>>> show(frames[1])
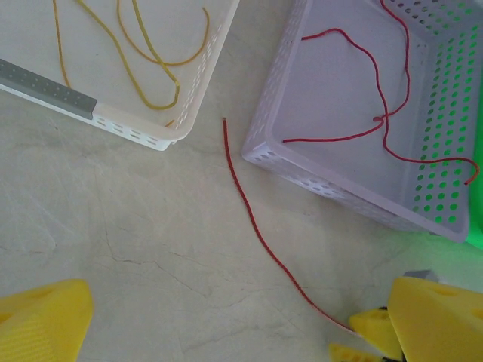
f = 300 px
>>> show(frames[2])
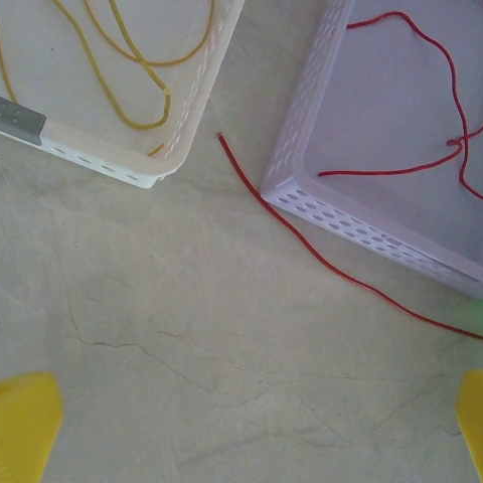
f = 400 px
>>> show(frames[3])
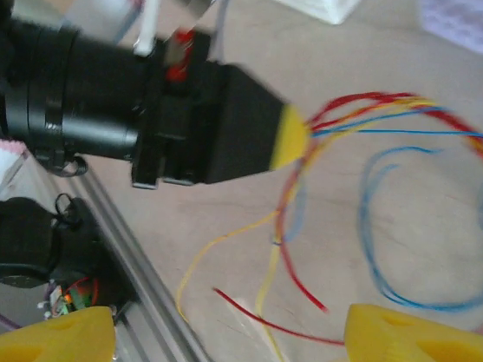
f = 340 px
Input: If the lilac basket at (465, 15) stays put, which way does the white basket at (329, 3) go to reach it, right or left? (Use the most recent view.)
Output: right
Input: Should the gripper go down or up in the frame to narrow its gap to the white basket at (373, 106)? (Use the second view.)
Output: up
